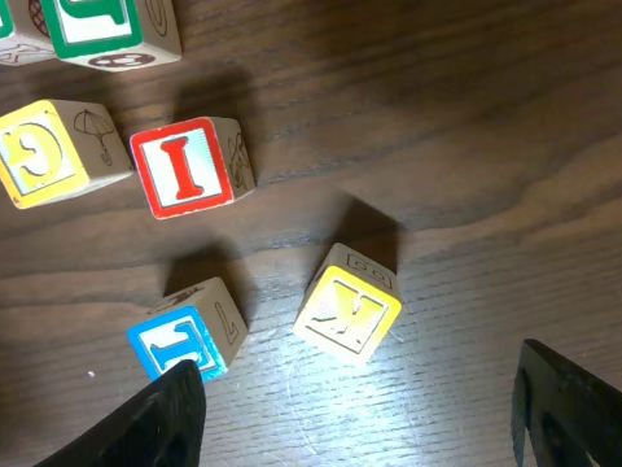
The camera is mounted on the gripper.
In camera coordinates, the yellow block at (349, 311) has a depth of 0.151 meters.
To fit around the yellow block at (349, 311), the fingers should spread 0.031 meters.
